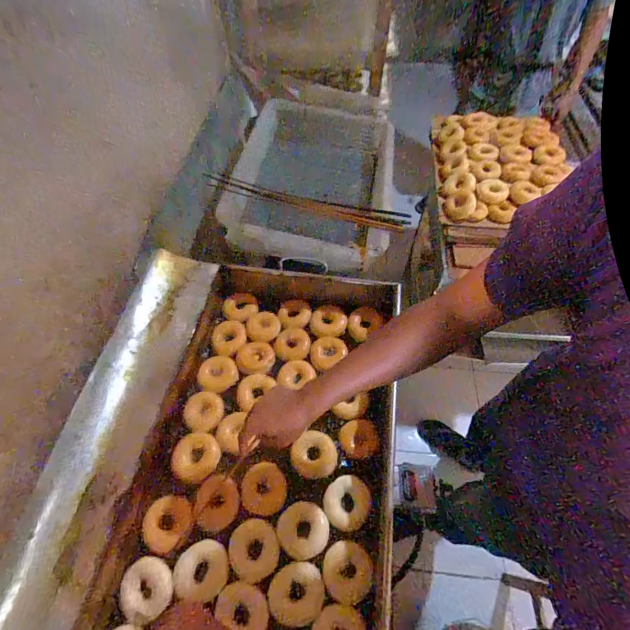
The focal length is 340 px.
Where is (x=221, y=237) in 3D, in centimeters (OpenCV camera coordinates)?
(-24.6, -20.5, 90.7)

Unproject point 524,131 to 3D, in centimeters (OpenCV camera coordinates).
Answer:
(68.6, -60.0, 112.6)

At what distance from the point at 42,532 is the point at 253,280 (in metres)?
0.629

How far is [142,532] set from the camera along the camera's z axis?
0.665m

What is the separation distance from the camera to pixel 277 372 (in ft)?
2.827

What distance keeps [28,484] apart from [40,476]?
0.017m

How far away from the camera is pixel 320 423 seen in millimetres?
788

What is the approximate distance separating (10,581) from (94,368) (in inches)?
13.35

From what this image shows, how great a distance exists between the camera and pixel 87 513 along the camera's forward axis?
616 millimetres

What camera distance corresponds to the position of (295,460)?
747 millimetres

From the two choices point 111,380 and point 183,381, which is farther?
point 183,381

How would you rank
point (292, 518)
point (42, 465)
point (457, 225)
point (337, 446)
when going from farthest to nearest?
1. point (457, 225)
2. point (337, 446)
3. point (292, 518)
4. point (42, 465)

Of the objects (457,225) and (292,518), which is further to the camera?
(457,225)

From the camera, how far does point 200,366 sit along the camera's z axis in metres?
0.823

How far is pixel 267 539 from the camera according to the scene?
675 millimetres

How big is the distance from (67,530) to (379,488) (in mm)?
572

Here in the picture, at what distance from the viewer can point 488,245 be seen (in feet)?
3.407

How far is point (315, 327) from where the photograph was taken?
2.992 feet

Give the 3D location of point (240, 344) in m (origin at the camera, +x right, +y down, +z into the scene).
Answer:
(-0.192, 0.077, 0.882)

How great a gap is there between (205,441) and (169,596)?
0.272 m

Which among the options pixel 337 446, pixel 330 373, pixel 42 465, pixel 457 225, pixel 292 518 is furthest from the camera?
pixel 457 225

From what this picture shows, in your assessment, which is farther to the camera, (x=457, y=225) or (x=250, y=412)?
(x=457, y=225)

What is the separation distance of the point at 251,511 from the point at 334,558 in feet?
0.599
